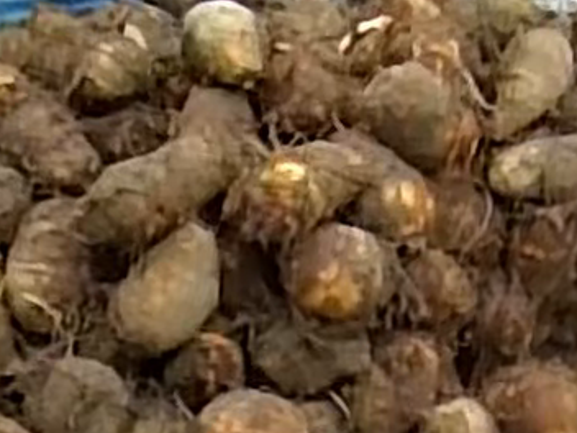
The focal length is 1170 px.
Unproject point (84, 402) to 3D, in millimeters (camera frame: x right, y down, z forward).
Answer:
(-74, 67, 423)

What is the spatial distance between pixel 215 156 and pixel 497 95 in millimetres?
159

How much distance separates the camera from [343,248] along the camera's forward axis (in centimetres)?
44.1

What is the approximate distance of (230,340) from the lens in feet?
1.53

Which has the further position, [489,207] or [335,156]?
[489,207]

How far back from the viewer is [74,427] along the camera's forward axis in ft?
1.39

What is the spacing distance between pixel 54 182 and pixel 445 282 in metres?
0.16

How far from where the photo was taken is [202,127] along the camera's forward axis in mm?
476

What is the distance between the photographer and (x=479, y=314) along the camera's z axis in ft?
1.67

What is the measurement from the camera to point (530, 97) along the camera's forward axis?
539 millimetres

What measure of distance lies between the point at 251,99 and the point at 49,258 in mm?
104

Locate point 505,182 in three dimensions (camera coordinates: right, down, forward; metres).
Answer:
(0.094, -0.015, 0.504)

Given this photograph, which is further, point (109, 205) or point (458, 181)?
point (458, 181)

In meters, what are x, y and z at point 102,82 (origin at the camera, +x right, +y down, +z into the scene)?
(-0.076, -0.054, 0.484)

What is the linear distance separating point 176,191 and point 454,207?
0.13 m

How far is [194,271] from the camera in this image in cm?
44.1

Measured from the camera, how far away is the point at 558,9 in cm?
61.5

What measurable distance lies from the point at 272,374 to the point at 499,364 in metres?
0.11

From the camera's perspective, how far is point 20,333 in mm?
459

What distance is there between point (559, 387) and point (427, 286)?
0.225 ft
